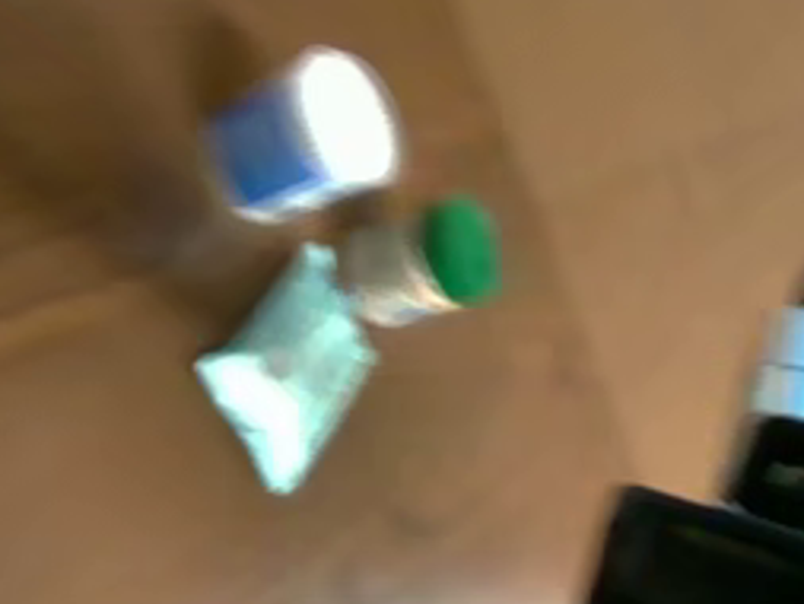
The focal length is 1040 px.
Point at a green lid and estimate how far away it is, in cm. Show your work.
Position in the image: (465, 259)
Endpoints: (462, 198), (462, 303)
Apparent size = 303 - 198 = 105 px
Physical size: about 6.5 cm
Depth = focal length * physical size / apparent size = 1040 * 6.5 / 105 = 64.4 cm
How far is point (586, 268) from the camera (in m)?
0.95
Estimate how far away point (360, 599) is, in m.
0.59
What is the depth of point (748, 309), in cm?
88.5
